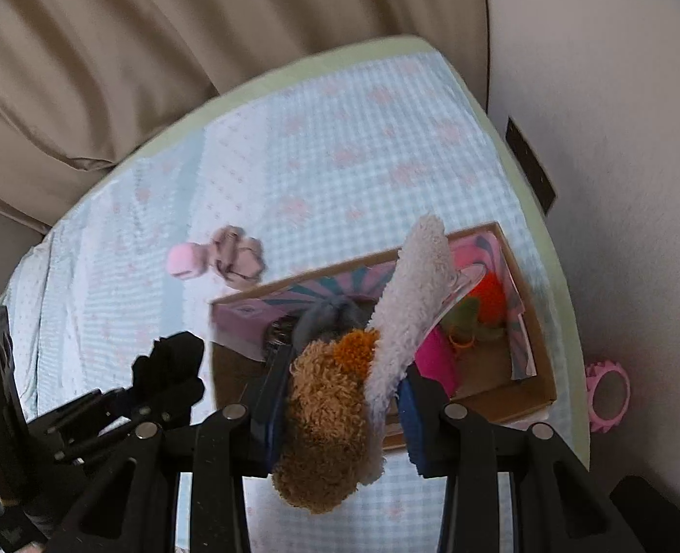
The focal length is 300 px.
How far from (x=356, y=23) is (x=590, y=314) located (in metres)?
0.818

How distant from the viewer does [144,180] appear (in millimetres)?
608

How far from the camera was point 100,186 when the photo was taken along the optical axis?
0.734 m

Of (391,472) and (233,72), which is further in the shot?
(233,72)

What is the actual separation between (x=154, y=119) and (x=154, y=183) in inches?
10.65

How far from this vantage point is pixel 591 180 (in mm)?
336

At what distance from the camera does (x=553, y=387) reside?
176 mm

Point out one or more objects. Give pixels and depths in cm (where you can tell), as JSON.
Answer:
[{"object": "grey plush", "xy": [327, 319], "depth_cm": 28.7}, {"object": "pink ring toy", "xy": [609, 395]}, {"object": "white fluffy ear", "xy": [411, 297], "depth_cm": 11.1}]

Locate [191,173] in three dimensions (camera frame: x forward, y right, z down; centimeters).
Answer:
(54.3, -30.7, -21.4)

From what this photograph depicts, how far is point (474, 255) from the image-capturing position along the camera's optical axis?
26.7cm

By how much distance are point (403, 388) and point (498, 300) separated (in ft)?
0.660

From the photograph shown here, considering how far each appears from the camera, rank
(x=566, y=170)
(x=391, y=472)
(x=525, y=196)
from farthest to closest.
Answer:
(x=566, y=170), (x=525, y=196), (x=391, y=472)

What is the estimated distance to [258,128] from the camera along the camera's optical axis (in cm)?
51.7

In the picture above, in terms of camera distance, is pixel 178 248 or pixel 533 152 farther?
pixel 533 152

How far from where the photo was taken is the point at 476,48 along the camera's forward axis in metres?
0.507

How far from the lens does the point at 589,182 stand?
0.342 meters

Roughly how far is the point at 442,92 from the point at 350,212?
271mm

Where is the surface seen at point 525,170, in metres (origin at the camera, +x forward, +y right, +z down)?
(0.577, 0.433, -0.250)
